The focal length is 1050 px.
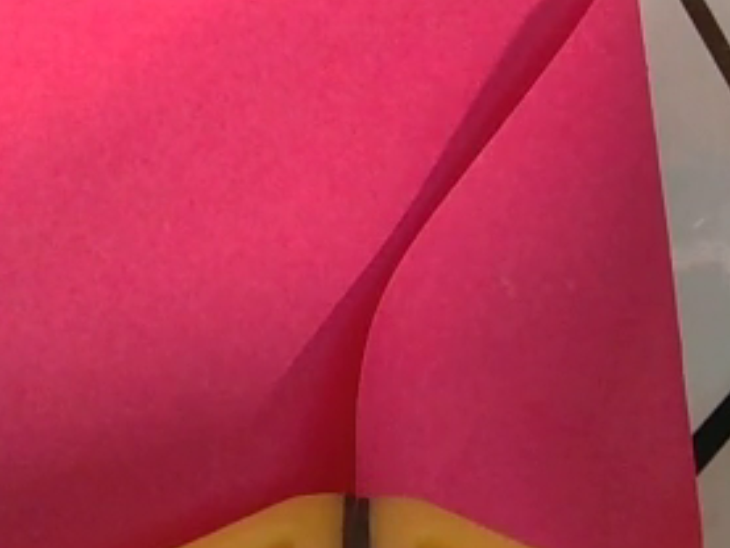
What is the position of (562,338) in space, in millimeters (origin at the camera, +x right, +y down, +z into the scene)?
(21, 7, 114)

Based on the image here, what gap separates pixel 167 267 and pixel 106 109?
0.050ft

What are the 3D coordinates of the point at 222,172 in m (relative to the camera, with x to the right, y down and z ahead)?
(-0.013, -0.010, 0.098)

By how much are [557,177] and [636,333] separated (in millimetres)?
20

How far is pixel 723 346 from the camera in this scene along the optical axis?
0.127 m

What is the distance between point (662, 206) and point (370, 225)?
0.130 feet

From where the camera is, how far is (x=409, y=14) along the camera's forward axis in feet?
0.359

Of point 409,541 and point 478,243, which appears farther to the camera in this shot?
point 478,243

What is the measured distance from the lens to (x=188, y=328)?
0.312 feet

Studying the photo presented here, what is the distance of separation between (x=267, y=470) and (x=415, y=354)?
0.062 ft

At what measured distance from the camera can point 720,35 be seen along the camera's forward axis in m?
0.132

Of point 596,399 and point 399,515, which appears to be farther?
point 596,399

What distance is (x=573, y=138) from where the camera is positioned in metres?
0.118

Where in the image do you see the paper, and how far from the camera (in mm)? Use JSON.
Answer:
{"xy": [30, 11], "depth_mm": 90}

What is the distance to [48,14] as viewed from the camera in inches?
3.58

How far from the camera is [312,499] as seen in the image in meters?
0.090

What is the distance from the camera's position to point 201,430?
95mm

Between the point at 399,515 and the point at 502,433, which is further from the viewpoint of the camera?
the point at 502,433
